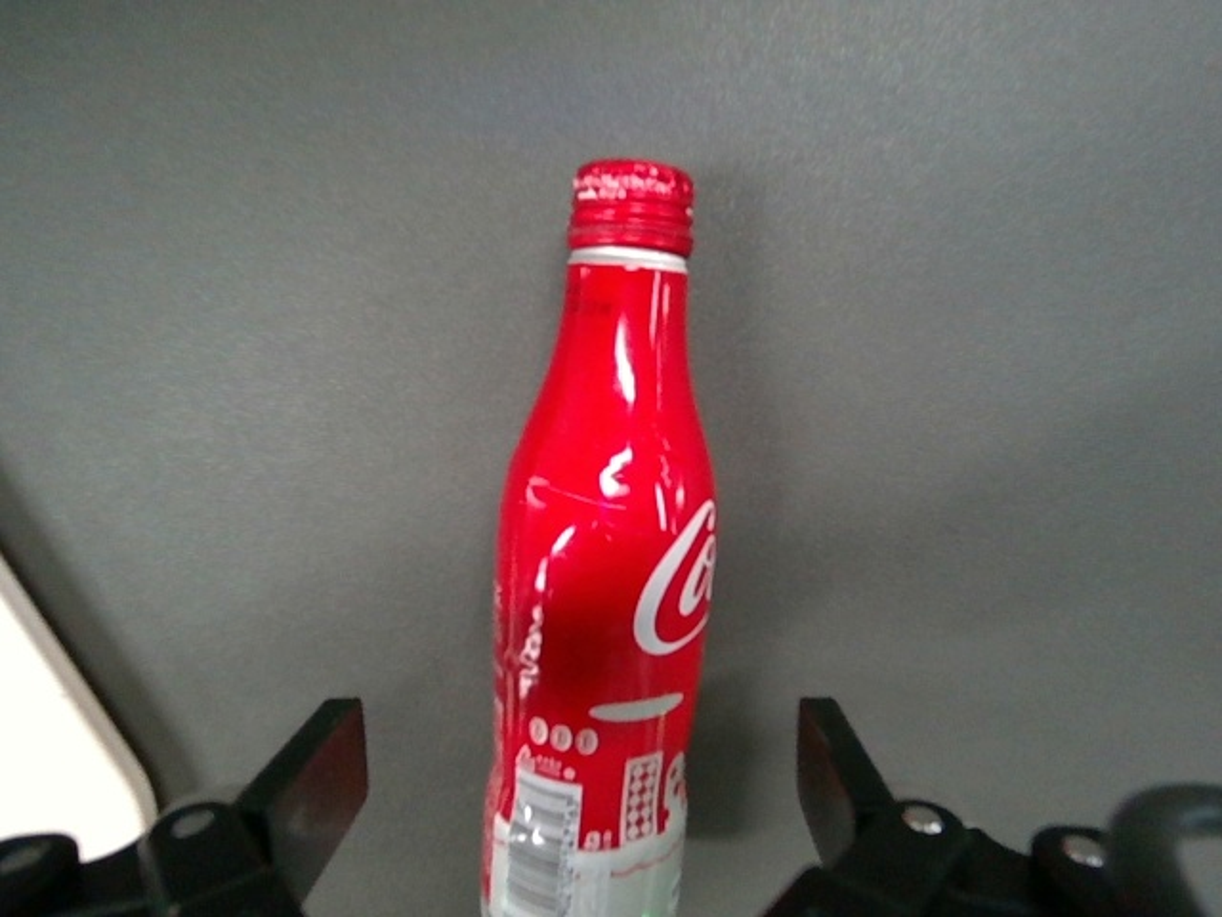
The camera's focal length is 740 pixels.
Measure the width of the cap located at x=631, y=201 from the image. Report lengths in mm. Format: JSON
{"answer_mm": 18}
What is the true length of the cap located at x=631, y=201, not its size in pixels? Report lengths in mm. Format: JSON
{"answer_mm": 26}
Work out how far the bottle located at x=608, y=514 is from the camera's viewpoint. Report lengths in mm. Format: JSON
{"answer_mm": 151}
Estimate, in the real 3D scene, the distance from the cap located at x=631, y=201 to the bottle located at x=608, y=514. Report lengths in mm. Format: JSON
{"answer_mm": 66}
